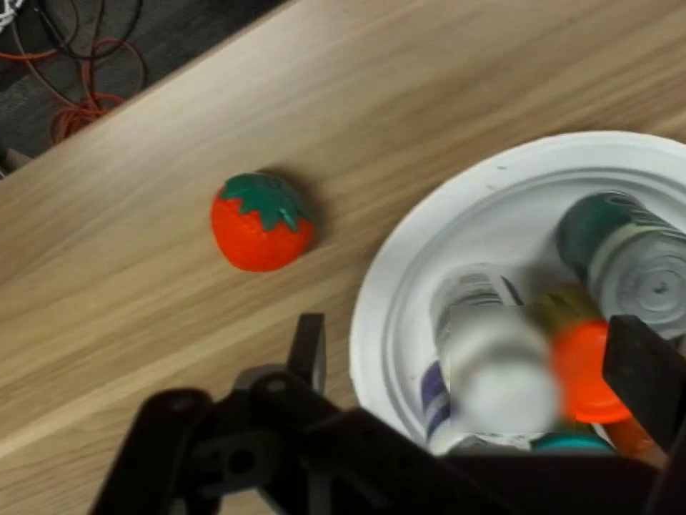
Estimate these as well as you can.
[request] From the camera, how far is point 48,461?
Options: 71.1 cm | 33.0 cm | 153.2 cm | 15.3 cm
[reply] 33.0 cm
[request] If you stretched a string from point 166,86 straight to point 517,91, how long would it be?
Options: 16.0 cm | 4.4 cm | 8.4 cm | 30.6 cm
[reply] 16.0 cm
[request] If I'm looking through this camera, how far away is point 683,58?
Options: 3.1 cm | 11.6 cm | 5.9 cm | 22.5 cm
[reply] 22.5 cm
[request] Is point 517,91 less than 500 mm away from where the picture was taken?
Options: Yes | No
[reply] Yes
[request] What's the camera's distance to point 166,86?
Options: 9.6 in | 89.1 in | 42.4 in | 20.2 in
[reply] 9.6 in
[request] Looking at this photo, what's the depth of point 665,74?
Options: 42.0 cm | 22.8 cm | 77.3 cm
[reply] 22.8 cm
